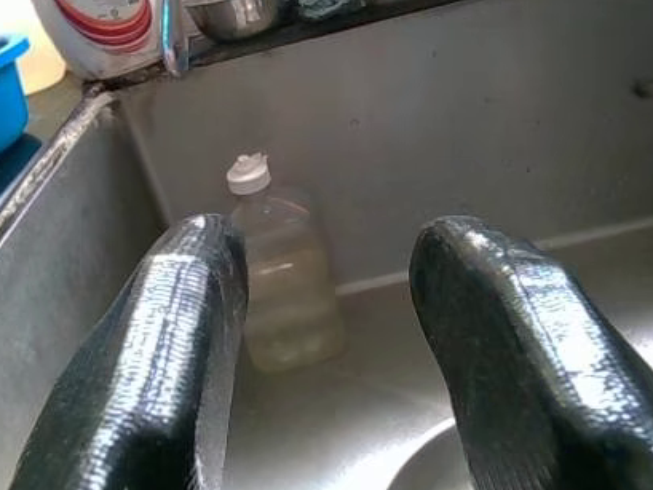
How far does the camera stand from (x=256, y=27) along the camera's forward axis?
17.33 inches

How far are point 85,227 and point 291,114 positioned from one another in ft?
0.61

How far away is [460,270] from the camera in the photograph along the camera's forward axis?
0.09m

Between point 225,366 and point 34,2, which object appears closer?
point 225,366

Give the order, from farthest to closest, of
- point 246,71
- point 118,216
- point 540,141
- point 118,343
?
1. point 540,141
2. point 246,71
3. point 118,216
4. point 118,343

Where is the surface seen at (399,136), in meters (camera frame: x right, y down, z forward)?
(0.057, -0.085, 0.491)

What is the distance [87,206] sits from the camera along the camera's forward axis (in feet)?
1.19

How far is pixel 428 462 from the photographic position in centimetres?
35.1

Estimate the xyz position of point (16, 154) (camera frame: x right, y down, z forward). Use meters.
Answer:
(-0.175, -0.051, 0.344)

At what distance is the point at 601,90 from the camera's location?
0.48m

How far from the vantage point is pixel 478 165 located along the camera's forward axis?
508mm

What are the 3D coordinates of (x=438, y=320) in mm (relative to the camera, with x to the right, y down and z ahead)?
(16, 11, 95)

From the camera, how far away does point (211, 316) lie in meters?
0.07

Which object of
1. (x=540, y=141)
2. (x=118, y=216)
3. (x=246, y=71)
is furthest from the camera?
(x=540, y=141)

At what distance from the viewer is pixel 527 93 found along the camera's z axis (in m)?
0.48

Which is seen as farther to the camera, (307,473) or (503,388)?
(307,473)

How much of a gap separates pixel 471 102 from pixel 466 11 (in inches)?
2.72

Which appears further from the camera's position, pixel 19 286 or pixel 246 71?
pixel 246 71

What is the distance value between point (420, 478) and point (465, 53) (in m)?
0.29

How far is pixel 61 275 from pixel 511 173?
1.164 ft

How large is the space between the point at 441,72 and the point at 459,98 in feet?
0.08

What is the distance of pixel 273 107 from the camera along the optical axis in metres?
0.47
